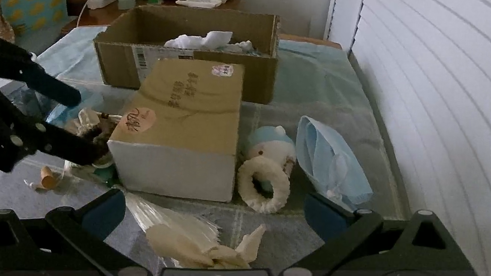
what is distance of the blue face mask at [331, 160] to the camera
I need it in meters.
The distance between the lens and the blue face mask at [331, 160] is 0.205 meters.

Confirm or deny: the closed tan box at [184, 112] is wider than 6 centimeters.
Yes.

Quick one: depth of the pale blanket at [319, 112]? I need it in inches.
The z-distance from the camera to the pale blanket at [319, 112] is 12.3 inches.

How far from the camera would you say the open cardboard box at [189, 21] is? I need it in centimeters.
Seen from the camera, the open cardboard box at [189, 21] lies at a depth of 40.9 centimeters.

